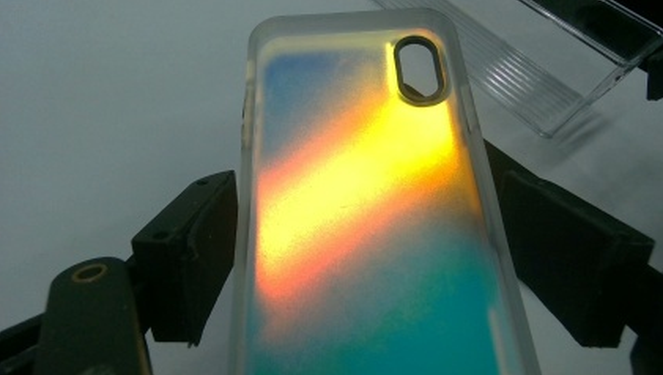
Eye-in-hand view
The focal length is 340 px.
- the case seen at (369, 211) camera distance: 0.085 m.
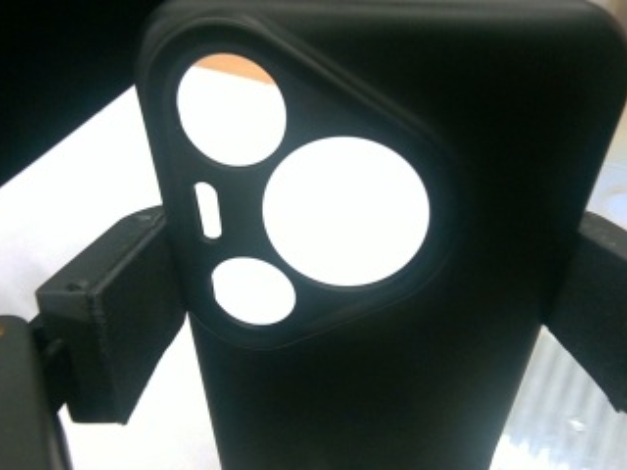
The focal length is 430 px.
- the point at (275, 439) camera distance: 0.103 m.
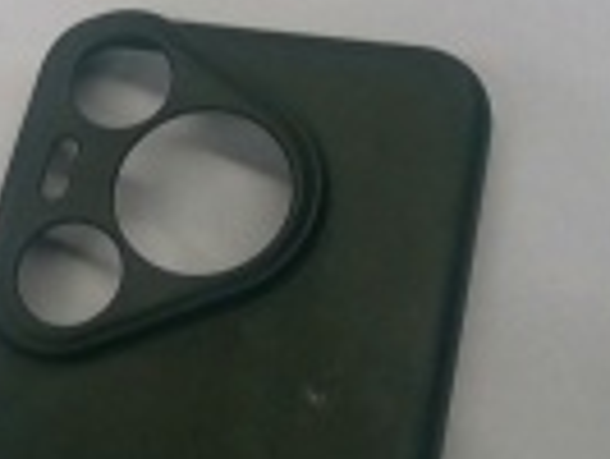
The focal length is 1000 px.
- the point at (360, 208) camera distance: 0.157 m.
